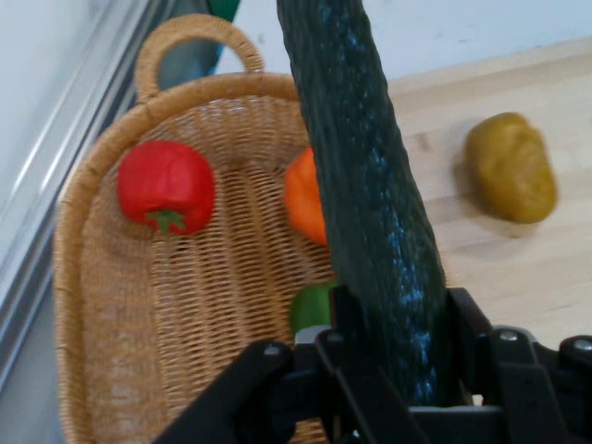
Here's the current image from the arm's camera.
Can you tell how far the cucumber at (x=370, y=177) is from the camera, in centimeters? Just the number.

17.0

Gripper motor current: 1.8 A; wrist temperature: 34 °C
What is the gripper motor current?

1.8 A

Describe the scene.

A black gripper holds a long dark green cucumber over a wicker basket. Inside the basket are a red tomato-like item, something orange and something green, partly hidden. To the right, a brownish-yellow, potato-like object rests on a light wooden surface.

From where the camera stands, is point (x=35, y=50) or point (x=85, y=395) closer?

point (x=85, y=395)

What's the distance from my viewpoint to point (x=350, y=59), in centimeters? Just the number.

18.3

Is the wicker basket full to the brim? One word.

No

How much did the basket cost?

I can't tell the basket's price from a photo.

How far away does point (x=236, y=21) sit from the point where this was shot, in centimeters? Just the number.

62.5

